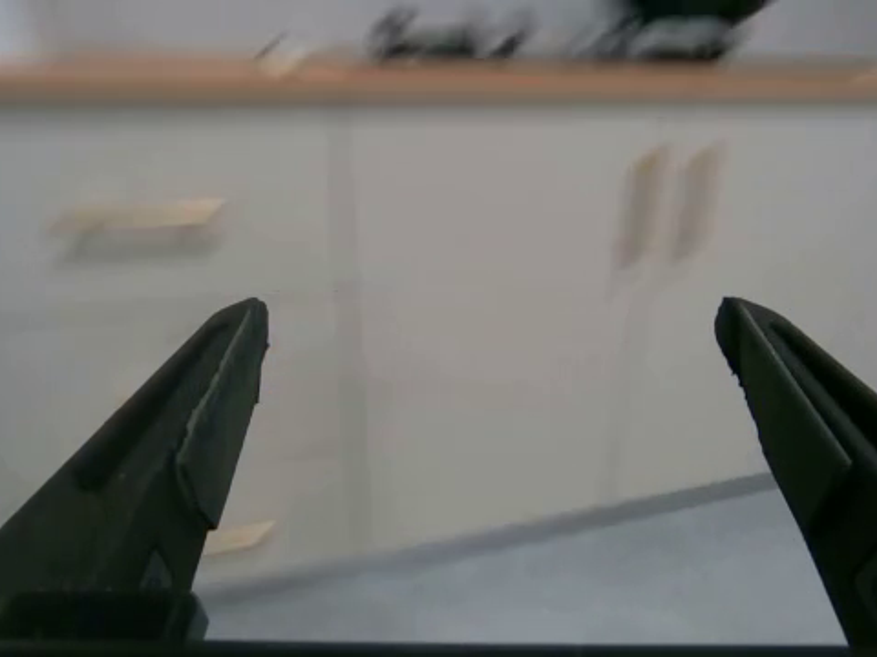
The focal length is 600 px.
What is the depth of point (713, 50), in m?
0.840
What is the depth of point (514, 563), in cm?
104.6
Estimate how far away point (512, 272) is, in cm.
79.2
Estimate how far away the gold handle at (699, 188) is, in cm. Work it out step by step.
Actual size ~ 15.7 cm
Endpoints: (687, 258), (706, 148)
Size in the image = sqrt((706 - 687)**2 + (258 - 148)**2) = 112 px
Depth = focal length * actual size / size in the image = 600 * 15.7 / 112 = 84.1 cm
